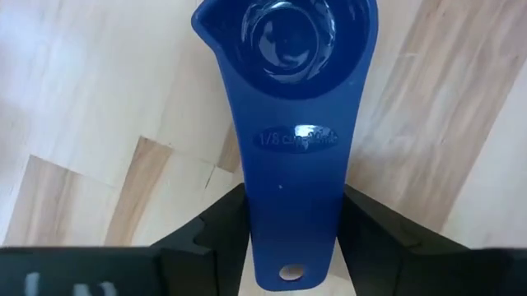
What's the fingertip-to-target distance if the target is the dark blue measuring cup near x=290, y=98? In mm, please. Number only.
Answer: 45
